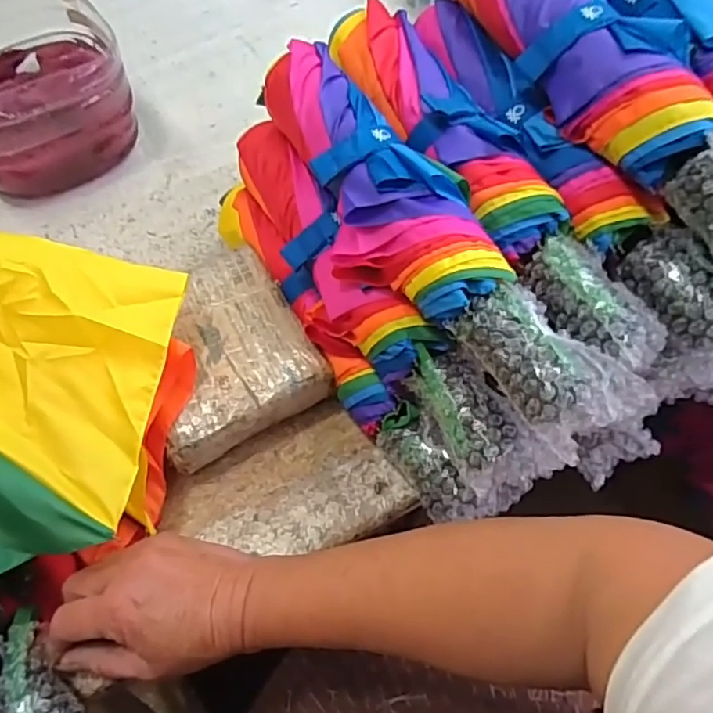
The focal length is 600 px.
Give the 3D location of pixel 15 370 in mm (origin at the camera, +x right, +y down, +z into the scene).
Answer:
(-214, 9, 364)

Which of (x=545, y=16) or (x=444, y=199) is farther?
(x=545, y=16)

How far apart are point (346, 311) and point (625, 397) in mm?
169

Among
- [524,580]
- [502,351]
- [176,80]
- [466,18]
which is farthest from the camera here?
[176,80]

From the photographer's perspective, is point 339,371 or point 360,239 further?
point 339,371

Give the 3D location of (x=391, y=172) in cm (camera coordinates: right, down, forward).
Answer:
(1.9, -10.3, 34.6)

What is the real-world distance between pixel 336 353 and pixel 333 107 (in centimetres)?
15.6

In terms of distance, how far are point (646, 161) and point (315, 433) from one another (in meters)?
0.264

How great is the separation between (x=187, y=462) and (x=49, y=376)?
0.332 ft

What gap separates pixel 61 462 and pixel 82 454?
0.013 m

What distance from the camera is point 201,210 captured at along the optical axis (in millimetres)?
542

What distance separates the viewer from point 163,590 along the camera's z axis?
32.3cm

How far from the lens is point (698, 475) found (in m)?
0.978

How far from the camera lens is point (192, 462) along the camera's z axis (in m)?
0.391

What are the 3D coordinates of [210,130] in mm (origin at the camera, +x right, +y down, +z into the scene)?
(-144, -222, 596)

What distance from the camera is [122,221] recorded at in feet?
1.756

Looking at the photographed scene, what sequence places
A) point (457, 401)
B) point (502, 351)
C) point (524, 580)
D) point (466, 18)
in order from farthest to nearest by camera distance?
point (466, 18) > point (457, 401) > point (502, 351) > point (524, 580)

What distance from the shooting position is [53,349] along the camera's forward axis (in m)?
0.368

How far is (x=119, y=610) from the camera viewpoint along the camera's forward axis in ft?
1.020

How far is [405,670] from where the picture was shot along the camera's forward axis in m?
0.402

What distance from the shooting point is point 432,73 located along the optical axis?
40.8cm

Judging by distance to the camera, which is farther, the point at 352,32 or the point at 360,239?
the point at 352,32

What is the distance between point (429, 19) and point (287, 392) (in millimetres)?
294
